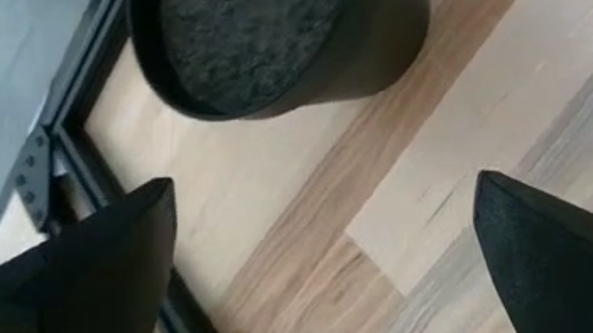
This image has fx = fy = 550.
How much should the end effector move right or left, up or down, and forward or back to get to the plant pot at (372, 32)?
2.7 cm to the right, 1.1 cm up, 10.1 cm forward

